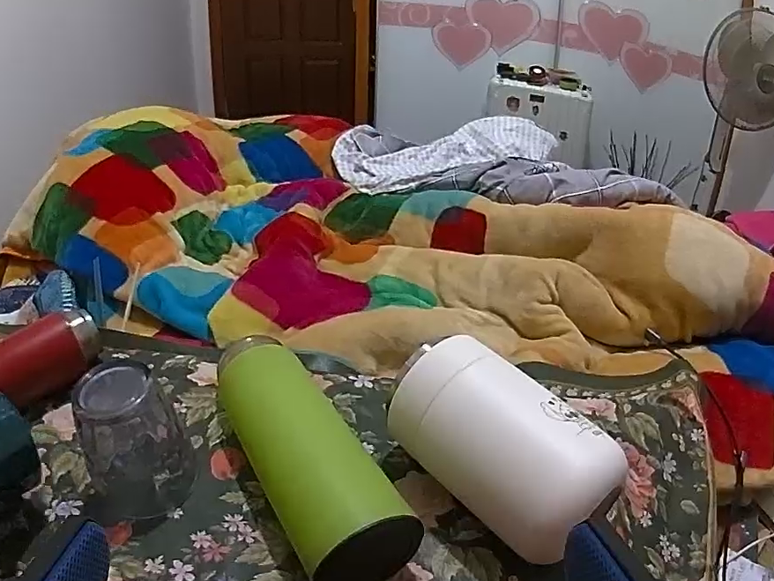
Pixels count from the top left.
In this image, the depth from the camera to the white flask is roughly 26 cm.
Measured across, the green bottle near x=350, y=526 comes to 6 cm.
